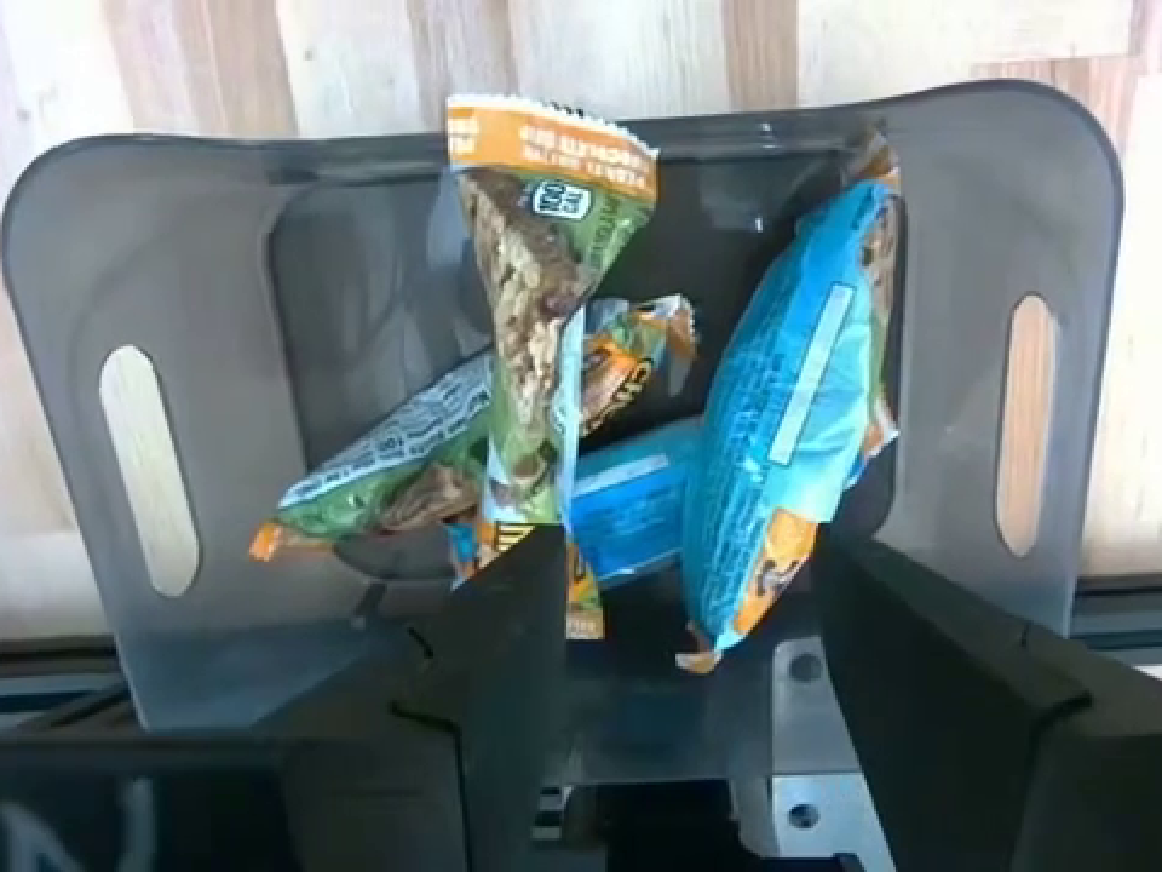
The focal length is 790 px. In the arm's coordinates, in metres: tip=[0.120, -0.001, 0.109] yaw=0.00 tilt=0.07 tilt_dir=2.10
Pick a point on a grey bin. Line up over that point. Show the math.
Grey bin: pixel (156, 270)
Spot straight below the gripper: (686, 380)
Error right in the image ≈ -0.117 m
Error up in the image ≈ 0.033 m
Image right, in the arm's axes = (cos(yaw), sin(yaw)) = (cos(0.00), sin(0.00)) = (1.000, 0.000)
Image up, in the arm's axes = (-sin(yaw), cos(yaw)) = (0.000, 1.000)
Move = error right · image right + error up · image up = -0.117 · (1.000, 0.000) + 0.033 · (0.000, 1.000) = (-0.117, 0.033) m
Target = tip + move = (0.120, -0.001) + (-0.117, 0.033) = (0.003, 0.032) m
Length of the move = √((-0.117)² + 0.033²) = 0.122 m
Lined up to begin with (within 0.02 m)? 0.122 ≥ 0.02, so no
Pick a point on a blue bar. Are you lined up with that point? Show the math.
Blue bar: pixel (722, 633)
Spot straight below the gripper: (686, 380)
Error right in the image ≈ 0.007 m
Error up in the image ≈ -0.045 m
Image right, in the arm's axes = (cos(yaw), sin(yaw)) = (cos(0.00), sin(0.00)) = (1.000, 0.000)
Image up, in the arm's axes = (-sin(yaw), cos(yaw)) = (0.000, 1.000)
Move = error right · image right + error up · image up = 0.007 · (1.000, 0.000) + (-0.045) · (0.000, 1.000) = (0.007, -0.045) m
Target = tip + move = (0.120, -0.001) + (0.007, -0.045) = (0.127, -0.046) m
Length of the move = √(0.007² + (-0.045)²) = 0.046 m
Lined up (within 0.02 m)? 0.046 ≥ 0.02, so no
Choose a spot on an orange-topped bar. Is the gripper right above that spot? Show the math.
Orange-topped bar: pixel (528, 296)
Spot straight below the gripper: (686, 380)
Error right in the image ≈ -0.033 m
Error up in the image ≈ 0.029 m
Image right, in the arm's axes = (cos(yaw), sin(yaw)) = (cos(0.00), sin(0.00)) = (1.000, 0.000)
Image up, in the arm's axes = (-sin(yaw), cos(yaw)) = (0.000, 1.000)
Move = error right · image right + error up · image up = -0.033 · (1.000, 0.000) + 0.029 · (0.000, 1.000) = (-0.033, 0.029) m
Target = tip + move = (0.120, -0.001) + (-0.033, 0.029) = (0.087, 0.028) m
Length of the move = √((-0.033)² + 0.029²) = 0.044 m
Lined up (within 0.02 m)? 0.044 ≥ 0.02, so no
